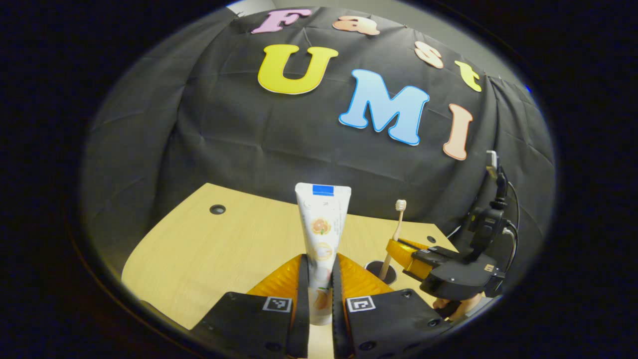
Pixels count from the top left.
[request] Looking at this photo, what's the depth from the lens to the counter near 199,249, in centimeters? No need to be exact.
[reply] 31
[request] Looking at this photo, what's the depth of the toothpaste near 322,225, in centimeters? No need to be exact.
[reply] 10
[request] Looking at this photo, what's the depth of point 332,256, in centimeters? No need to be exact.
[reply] 10
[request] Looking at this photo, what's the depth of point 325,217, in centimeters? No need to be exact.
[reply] 10
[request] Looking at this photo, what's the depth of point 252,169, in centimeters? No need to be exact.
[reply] 72
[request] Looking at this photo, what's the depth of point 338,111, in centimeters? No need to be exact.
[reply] 62
